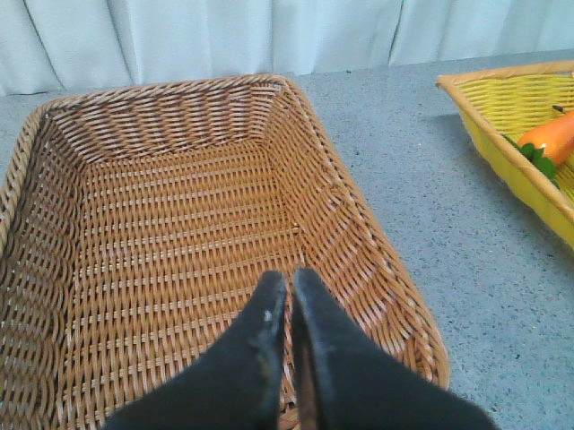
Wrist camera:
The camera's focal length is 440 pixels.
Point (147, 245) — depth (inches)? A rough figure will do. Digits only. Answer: 13
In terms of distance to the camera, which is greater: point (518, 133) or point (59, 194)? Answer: point (518, 133)
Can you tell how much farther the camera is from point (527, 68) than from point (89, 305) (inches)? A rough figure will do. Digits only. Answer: 6
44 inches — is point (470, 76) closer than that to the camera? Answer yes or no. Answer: yes
